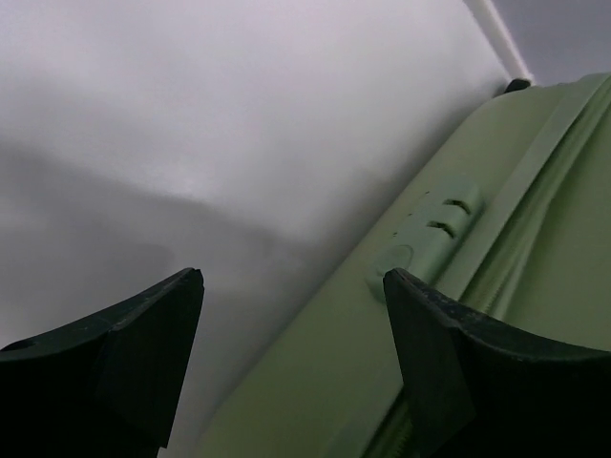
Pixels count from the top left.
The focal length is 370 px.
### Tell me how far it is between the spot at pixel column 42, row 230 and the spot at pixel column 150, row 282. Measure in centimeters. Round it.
5 centimeters

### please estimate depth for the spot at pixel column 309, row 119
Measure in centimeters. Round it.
22 centimeters

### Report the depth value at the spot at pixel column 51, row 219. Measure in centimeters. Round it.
15 centimeters

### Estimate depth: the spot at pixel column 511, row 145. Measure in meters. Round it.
0.22 meters

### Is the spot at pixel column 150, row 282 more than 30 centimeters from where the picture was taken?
No

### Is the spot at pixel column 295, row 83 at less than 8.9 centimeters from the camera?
No

